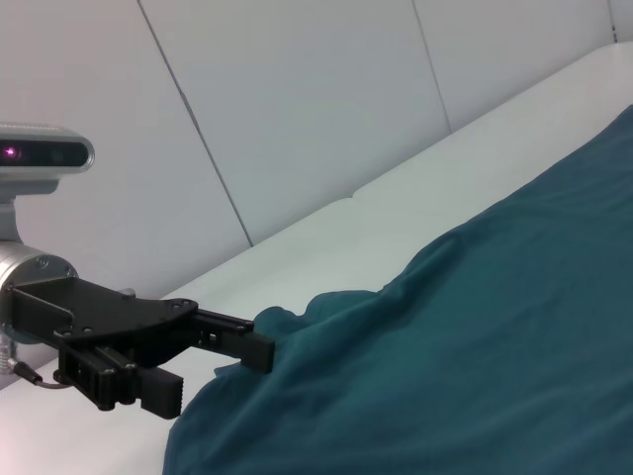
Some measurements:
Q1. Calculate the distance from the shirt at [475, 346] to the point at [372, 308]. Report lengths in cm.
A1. 10.7 centimetres.

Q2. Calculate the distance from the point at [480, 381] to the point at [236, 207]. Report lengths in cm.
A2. 52.1 centimetres.

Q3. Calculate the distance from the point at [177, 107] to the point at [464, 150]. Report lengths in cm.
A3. 40.3 centimetres.

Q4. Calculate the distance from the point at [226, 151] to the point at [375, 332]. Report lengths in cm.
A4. 42.1 centimetres.

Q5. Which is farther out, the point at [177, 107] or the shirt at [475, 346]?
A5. The point at [177, 107].

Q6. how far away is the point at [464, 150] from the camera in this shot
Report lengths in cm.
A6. 86.4 centimetres.

